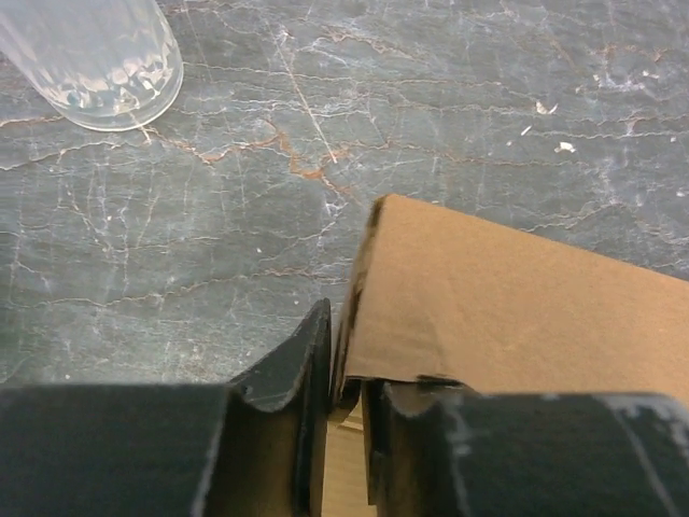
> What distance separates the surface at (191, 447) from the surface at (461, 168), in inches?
7.8 inches
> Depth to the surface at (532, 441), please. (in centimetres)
3.1 centimetres
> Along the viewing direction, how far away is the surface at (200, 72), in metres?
0.213 metres
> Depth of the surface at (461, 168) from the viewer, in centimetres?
21.1 centimetres
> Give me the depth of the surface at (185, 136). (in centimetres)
20.2 centimetres
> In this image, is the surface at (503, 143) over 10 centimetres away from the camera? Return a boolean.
True
